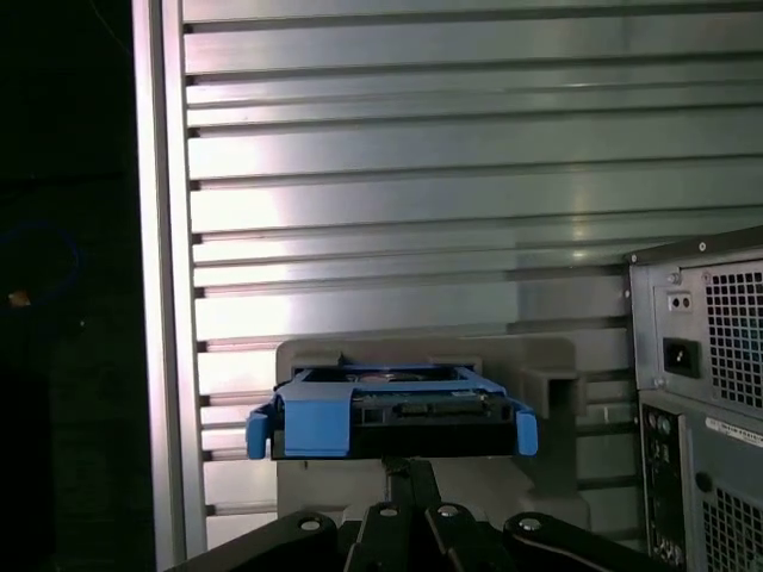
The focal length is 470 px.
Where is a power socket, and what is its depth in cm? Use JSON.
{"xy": [680, 355], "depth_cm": 31.1}
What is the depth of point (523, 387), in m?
0.335
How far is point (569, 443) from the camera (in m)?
0.344
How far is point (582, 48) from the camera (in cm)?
35.8
